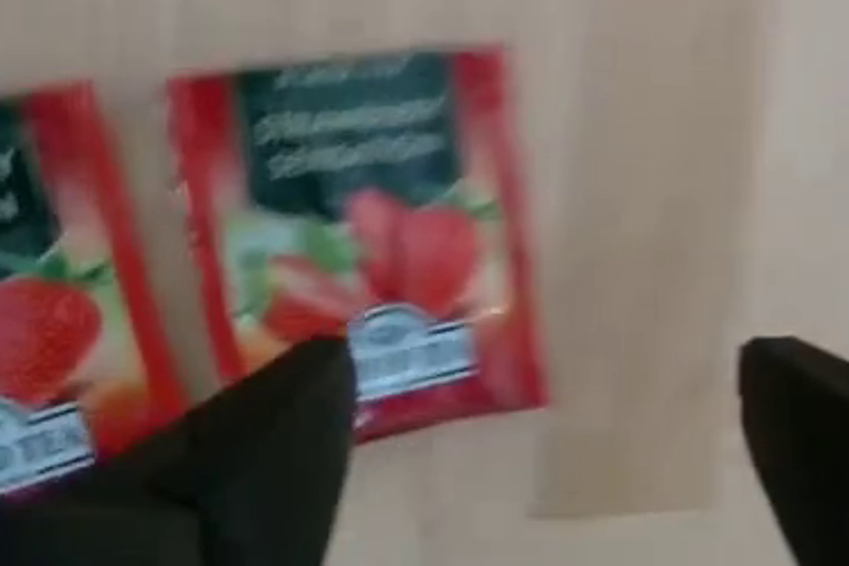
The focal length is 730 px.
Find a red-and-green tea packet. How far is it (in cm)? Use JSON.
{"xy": [350, 177], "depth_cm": 14.1}
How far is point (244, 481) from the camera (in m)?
0.065
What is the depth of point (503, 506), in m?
0.157
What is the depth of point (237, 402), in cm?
7.6
